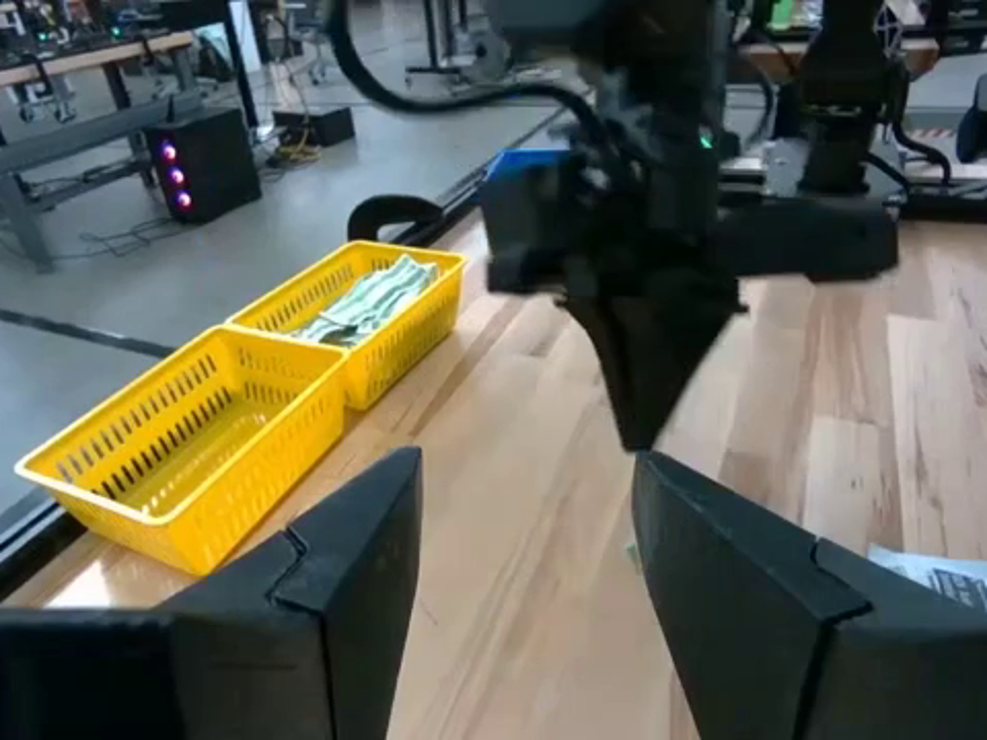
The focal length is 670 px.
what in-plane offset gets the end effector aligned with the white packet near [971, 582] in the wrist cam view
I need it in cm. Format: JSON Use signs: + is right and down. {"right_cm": 21.1, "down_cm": 13.1}
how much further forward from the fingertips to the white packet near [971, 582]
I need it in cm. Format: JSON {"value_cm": 15.0}
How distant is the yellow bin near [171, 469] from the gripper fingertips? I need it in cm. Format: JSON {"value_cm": 36.4}
